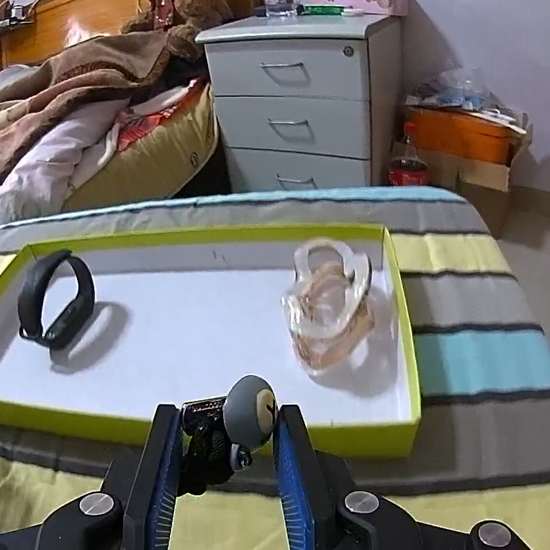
### Depth to the grey-ball charm, please. Roughly is fine.
about 0.11 m

